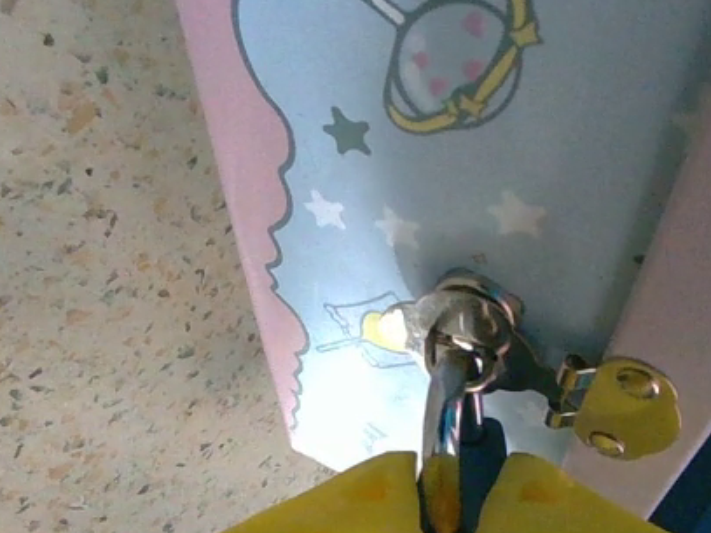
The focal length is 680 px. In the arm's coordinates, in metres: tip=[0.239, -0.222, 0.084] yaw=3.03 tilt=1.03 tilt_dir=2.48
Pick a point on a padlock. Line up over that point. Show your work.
Padlock: at (441, 430)
Where the gripper would land: (112, 248)
Offset right in the picture ≈ 0.004 m
Offset up in the picture ≈ 0.010 m (measured parallel to the ground, though from here the point appears below the landing spot)
Picture right, in the arm's axes = (cos(yaw), sin(yaw)) = (cos(3.03), sin(3.03)) = (-0.994, 0.111)
Picture up, in the arm's axes = (-sin(yaw), cos(yaw)) = (-0.111, -0.994)
Move = offset right * picture right + offset up * picture up = 0.004 * (-0.994, 0.111) + 0.010 * (-0.111, -0.994) = (-0.005, -0.009) m
New position = tip + move = (0.239, -0.222) + (-0.005, -0.009) = (0.234, -0.231) m
Distance to move = sqrt((-0.005)^2 + (-0.009)^2) = 0.010 m
Lined up to begin with (within 0.02 m)? 0.010 < 0.02, so yes
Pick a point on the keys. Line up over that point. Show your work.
Keys: at (474, 315)
Where the gripper would land: (112, 248)
Offset right in the picture ≈ 0.020 m
Offset up in the picture ≈ 0.011 m (measured parallel to the ground, though from here the point appears below the landing spot)
Picture right, in the arm's axes = (cos(yaw), sin(yaw)) = (cos(3.03), sin(3.03)) = (-0.994, 0.111)
Picture up, in the arm's axes = (-sin(yaw), cos(yaw)) = (-0.111, -0.994)
Move = offset right * picture right + offset up * picture up = 0.020 * (-0.994, 0.111) + 0.011 * (-0.111, -0.994) = (-0.021, -0.009) m
New position = tip + move = (0.239, -0.222) + (-0.021, -0.009) = (0.218, -0.231) m
Distance to move = sqrt((-0.021)^2 + (-0.009)^2) = 0.023 m
Lined up to begin with (within 0.02 m)? 0.023 >= 0.02, so no
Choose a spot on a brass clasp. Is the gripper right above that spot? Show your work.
Brass clasp: at (624, 408)
Where the gripper would land: (112, 248)
Offset right in the picture ≈ 0.021 m
Offset up in the picture ≈ 0.007 m (measured parallel to the ground, though from here the point appears below the landing spot)
Picture right, in the arm's axes = (cos(yaw), sin(yaw)) = (cos(3.03), sin(3.03)) = (-0.994, 0.111)
Picture up, in the arm's axes = (-sin(yaw), cos(yaw)) = (-0.111, -0.994)
Move = offset right * picture right + offset up * picture up = 0.021 * (-0.994, 0.111) + 0.007 * (-0.111, -0.994) = (-0.022, -0.005) m
New position = tip + move = (0.239, -0.222) + (-0.022, -0.005) = (0.217, -0.227) m
Distance to move = sqrt((-0.022)^2 + (-0.005)^2) = 0.023 m
Lined up (within 0.02 m)? 0.023 >= 0.02, so no
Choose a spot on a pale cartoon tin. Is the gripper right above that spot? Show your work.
Pale cartoon tin: at (460, 58)
Where the gripper would land: (112, 248)
Offset right in the picture ≈ 0.028 m
Offset up in the picture ≈ 0.047 m
Picture right, in the arm's axes = (cos(yaw), sin(yaw)) = (cos(3.03), sin(3.03)) = (-0.994, 0.111)
Picture up, in the arm's axes = (-sin(yaw), cos(yaw)) = (-0.111, -0.994)
Move = offset right * picture right + offset up * picture up = 0.028 * (-0.994, 0.111) + 0.047 * (-0.111, -0.994) = (-0.033, -0.044) m
New position = tip + move = (0.239, -0.222) + (-0.033, -0.044) = (0.206, -0.266) m
Distance to move = sqrt((-0.033)^2 + (-0.044)^2) = 0.055 m
Lined up (within 0.02 m)? 0.055 >= 0.02, so no
